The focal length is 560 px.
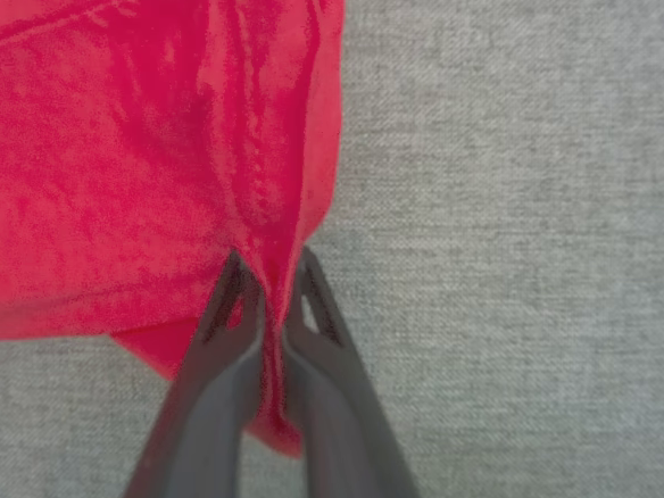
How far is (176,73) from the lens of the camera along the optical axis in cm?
10.5

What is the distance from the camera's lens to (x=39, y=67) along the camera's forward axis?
0.105 m

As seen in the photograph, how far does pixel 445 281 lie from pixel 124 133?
0.238 ft

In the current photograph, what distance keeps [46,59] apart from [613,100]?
0.116 metres

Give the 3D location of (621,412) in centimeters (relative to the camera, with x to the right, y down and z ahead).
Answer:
(5.8, 3.3, 12.5)

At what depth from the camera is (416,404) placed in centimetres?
12.2

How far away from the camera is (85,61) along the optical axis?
106 millimetres

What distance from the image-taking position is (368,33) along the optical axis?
114 millimetres

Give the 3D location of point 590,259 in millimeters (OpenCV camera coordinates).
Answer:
(52, 2, 121)

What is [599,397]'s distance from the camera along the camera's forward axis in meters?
0.124

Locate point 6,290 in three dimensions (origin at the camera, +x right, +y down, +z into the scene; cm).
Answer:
(-6.8, 0.9, 10.9)

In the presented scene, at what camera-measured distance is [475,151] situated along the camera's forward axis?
117mm

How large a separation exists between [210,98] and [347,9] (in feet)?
0.115

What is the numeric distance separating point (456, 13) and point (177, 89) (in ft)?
0.193

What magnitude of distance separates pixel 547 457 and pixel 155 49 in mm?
116

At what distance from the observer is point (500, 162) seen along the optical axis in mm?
118

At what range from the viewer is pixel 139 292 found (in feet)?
0.367

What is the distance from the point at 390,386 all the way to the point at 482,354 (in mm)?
20
